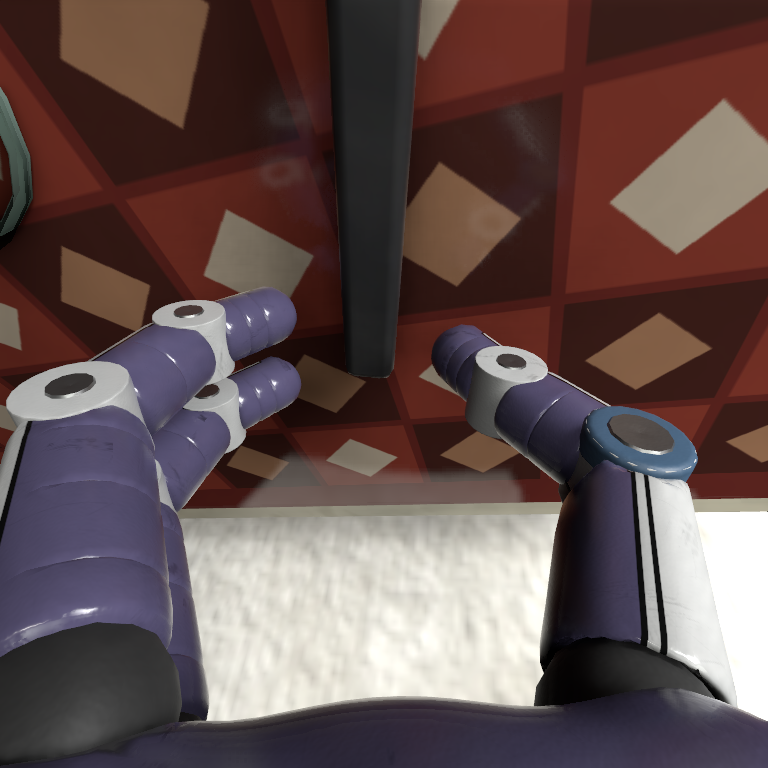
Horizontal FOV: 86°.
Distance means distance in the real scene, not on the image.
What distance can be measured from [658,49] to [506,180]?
37 mm

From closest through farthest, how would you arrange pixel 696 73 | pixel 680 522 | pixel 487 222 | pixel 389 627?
pixel 680 522 → pixel 696 73 → pixel 487 222 → pixel 389 627

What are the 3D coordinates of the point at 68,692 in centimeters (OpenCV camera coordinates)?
(-2.6, 2.6, 3.4)

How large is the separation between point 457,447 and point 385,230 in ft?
0.42

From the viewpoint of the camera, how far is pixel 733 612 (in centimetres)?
27.7

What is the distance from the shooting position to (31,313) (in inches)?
6.41

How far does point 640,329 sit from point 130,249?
17.3 centimetres

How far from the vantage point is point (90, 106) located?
104 millimetres

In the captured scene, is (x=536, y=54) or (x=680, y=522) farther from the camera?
(x=536, y=54)

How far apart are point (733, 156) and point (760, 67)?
0.02 m

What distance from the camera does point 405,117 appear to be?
0.09 m

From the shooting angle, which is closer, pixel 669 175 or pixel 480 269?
pixel 669 175

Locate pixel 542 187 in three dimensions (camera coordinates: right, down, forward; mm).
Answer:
(42, -52, 109)

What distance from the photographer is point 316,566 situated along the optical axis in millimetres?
368

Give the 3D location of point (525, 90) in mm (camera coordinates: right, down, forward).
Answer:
(32, -66, 93)

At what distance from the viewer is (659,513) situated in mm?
64

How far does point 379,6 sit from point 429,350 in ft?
0.33

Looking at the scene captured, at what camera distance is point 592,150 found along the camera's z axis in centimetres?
10.1

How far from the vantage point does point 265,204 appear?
0.12 meters

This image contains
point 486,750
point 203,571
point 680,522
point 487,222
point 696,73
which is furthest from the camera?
point 203,571

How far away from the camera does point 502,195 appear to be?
111 millimetres

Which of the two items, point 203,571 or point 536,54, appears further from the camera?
point 203,571

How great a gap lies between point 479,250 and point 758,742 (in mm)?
114
